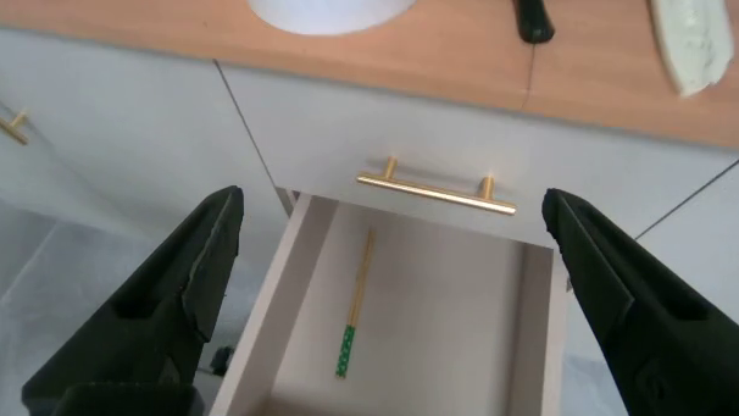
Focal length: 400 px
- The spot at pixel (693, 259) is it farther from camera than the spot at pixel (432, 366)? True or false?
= False.
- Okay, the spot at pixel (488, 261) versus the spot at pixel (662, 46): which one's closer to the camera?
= spot at pixel (662, 46)
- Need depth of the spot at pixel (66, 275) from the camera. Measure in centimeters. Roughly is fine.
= 104
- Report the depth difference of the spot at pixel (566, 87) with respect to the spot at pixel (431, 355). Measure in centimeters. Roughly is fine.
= -33
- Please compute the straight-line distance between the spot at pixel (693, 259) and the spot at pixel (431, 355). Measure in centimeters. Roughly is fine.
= 36
